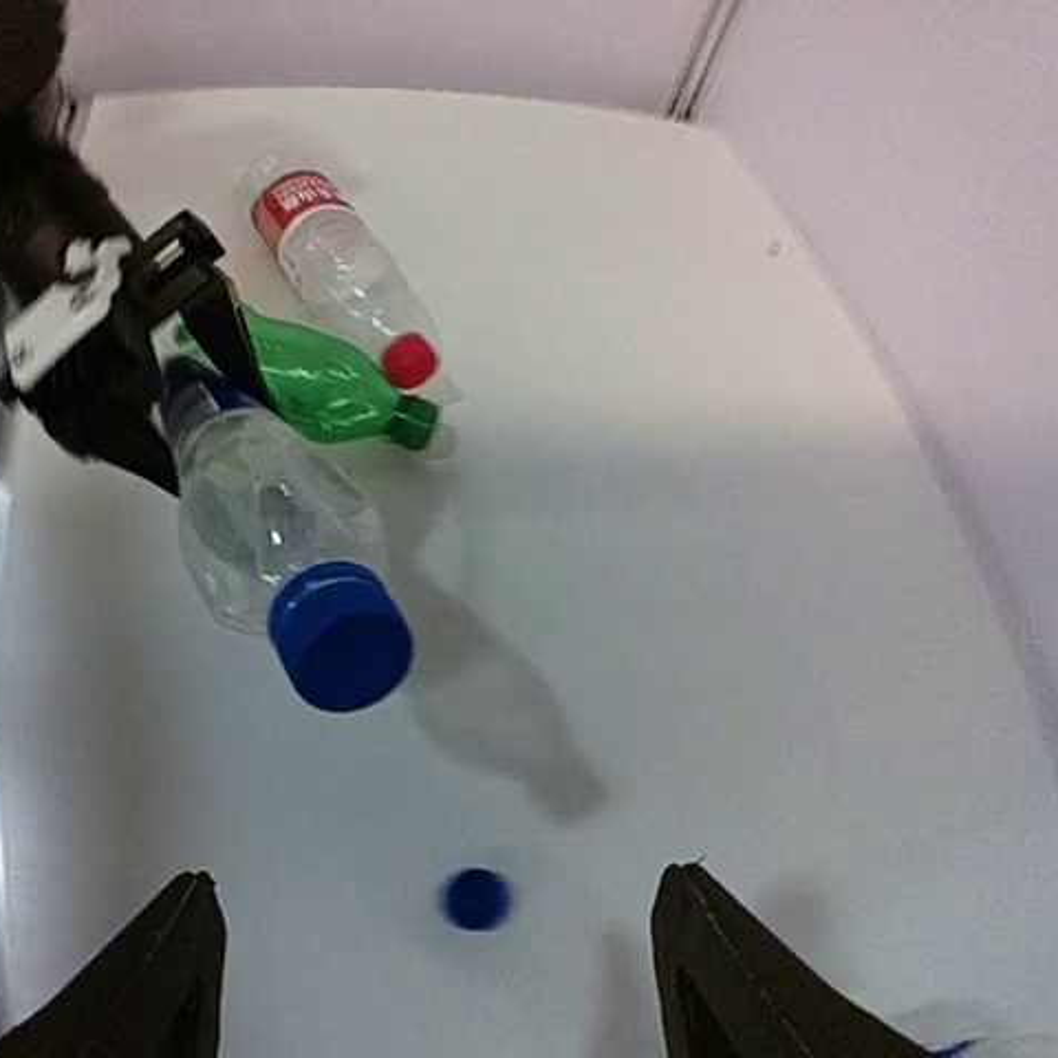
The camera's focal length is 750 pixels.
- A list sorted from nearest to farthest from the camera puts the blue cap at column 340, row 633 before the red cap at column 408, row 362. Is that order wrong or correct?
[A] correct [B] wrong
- A
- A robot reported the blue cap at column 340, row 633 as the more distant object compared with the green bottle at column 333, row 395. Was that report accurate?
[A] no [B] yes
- A
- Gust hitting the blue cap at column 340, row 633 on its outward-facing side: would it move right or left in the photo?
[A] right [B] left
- A
